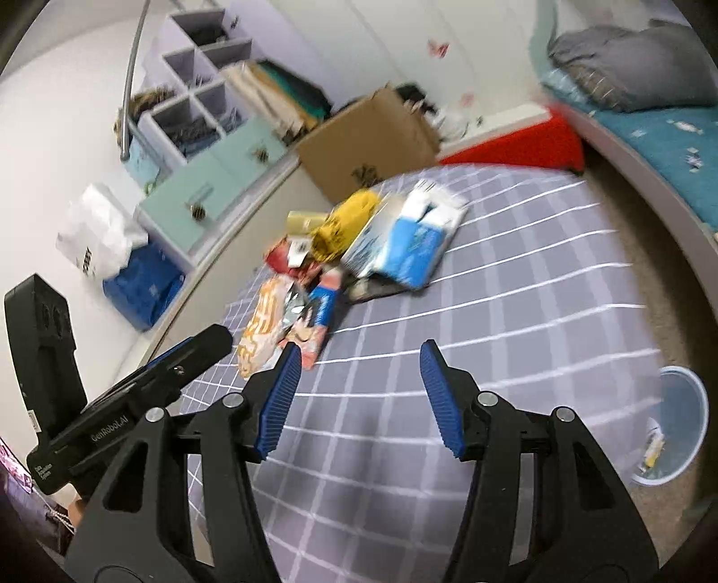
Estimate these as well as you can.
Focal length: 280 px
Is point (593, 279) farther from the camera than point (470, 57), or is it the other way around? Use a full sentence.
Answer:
Of point (593, 279) and point (470, 57), the more distant from the viewpoint is point (470, 57).
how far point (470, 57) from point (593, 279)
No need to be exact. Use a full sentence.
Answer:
Point (593, 279) lies at a distance from point (470, 57) of about 164 cm.
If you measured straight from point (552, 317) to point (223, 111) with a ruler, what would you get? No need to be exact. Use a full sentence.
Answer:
The distance separating point (552, 317) and point (223, 111) is roughly 148 cm.
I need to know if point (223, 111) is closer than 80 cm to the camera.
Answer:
Nope.
